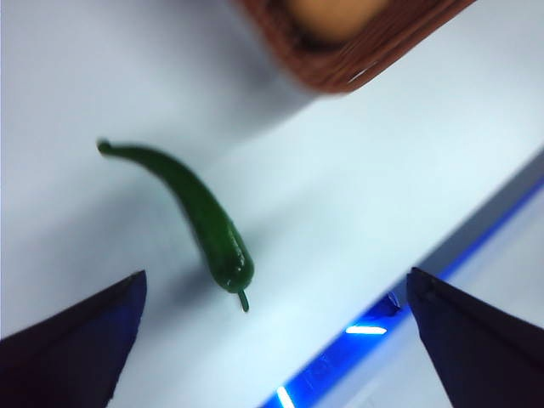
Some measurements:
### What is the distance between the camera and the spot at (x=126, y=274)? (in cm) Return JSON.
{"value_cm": 28.0}

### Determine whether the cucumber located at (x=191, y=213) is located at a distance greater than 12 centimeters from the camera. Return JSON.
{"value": true}

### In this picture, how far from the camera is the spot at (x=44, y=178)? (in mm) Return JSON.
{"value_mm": 287}

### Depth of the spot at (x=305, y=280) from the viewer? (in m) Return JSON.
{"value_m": 0.310}

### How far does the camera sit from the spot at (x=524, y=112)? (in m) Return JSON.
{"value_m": 0.392}

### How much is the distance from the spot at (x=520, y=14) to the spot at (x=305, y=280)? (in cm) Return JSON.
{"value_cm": 38.0}

